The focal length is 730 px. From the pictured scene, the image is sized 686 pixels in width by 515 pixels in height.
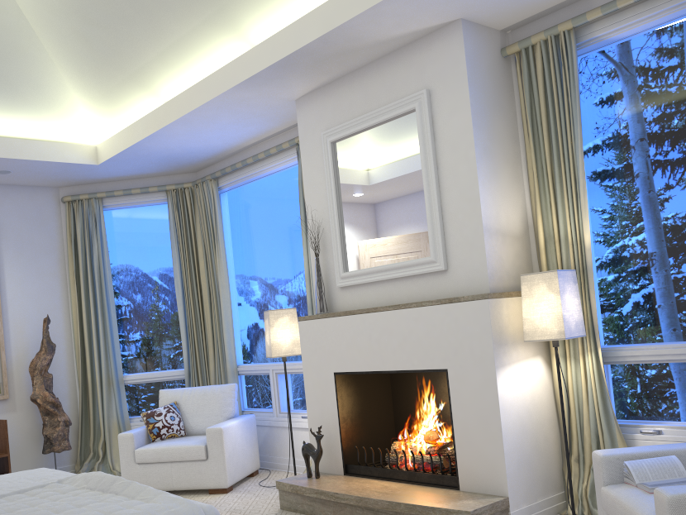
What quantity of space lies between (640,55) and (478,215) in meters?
1.03

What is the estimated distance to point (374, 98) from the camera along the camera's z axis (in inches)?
164

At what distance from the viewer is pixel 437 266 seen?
3.80 m

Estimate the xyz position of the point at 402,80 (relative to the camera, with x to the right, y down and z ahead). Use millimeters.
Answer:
(319, -944, 4015)

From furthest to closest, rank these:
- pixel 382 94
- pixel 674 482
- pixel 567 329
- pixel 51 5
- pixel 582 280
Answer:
pixel 51 5
pixel 382 94
pixel 582 280
pixel 567 329
pixel 674 482

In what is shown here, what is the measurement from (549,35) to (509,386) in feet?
5.66

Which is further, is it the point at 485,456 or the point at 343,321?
the point at 343,321

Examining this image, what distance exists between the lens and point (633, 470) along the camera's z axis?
2671mm

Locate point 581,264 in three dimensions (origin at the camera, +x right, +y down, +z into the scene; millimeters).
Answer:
(1150, 38, 3578)

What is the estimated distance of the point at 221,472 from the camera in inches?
190

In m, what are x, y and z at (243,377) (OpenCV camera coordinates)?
(-0.81, 0.98, 5.90)

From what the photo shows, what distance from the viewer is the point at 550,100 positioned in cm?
372

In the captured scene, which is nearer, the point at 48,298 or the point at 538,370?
the point at 538,370

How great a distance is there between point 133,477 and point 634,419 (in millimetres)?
3304

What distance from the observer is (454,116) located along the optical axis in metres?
3.76

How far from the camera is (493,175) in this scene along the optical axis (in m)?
3.74

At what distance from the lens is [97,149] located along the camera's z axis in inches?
227

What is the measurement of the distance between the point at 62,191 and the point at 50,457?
2.28 metres

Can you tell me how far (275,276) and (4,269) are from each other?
2.29 metres

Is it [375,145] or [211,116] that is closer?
[375,145]

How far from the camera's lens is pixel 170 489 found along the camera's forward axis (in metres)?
4.91

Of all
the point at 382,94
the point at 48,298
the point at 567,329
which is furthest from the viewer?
the point at 48,298

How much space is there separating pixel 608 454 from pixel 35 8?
4212mm
